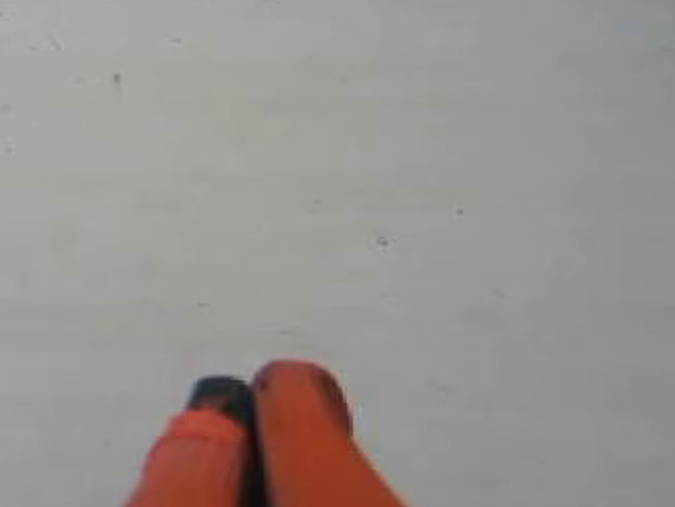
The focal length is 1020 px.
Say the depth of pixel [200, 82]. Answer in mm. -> approximately 527 millimetres
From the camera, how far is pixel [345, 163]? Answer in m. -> approximately 0.479 metres
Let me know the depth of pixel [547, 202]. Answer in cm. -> approximately 46.4 centimetres
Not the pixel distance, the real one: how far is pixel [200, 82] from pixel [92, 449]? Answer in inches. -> approximately 9.5 inches
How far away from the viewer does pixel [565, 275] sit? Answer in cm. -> approximately 42.6 centimetres
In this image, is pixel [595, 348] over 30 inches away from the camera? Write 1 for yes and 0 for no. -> 0
